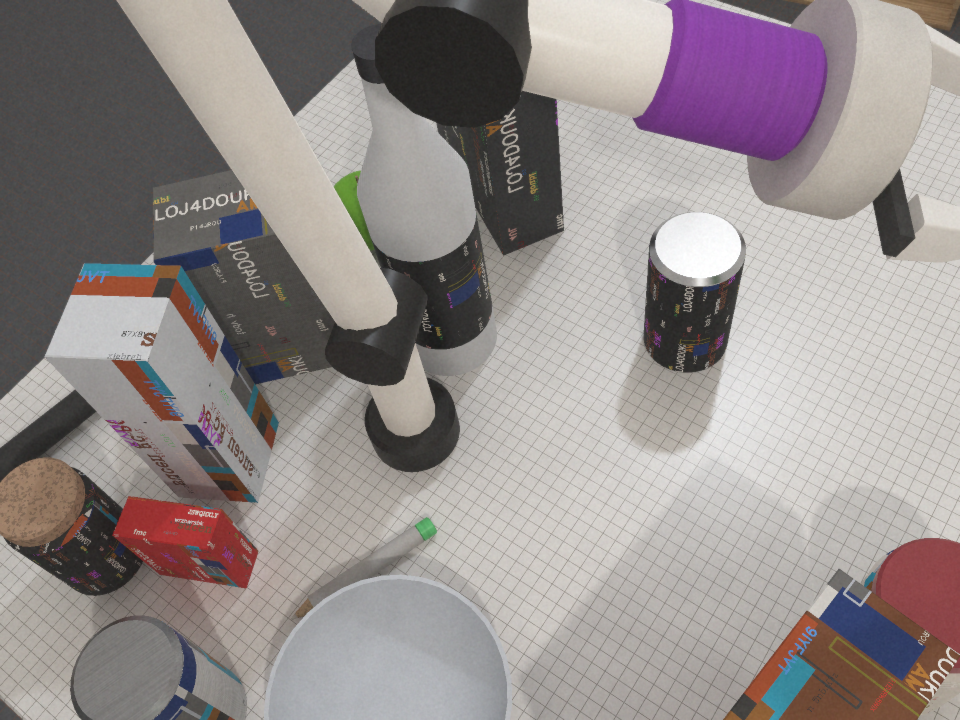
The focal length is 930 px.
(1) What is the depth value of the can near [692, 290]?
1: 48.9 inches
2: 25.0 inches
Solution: 2: 25.0 inches
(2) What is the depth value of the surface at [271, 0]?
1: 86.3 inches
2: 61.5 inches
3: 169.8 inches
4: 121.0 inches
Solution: 1: 86.3 inches
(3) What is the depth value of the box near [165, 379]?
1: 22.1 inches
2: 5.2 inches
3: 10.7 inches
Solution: 1: 22.1 inches
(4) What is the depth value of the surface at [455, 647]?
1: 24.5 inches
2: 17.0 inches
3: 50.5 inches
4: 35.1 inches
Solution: 1: 24.5 inches
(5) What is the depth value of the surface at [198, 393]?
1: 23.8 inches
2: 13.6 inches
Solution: 1: 23.8 inches
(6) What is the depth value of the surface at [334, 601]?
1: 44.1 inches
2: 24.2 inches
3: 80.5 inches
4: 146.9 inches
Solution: 2: 24.2 inches
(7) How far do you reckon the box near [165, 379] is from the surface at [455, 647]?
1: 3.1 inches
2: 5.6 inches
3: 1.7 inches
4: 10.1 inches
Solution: 4: 10.1 inches
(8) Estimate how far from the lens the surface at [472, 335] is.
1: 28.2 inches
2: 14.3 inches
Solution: 1: 28.2 inches
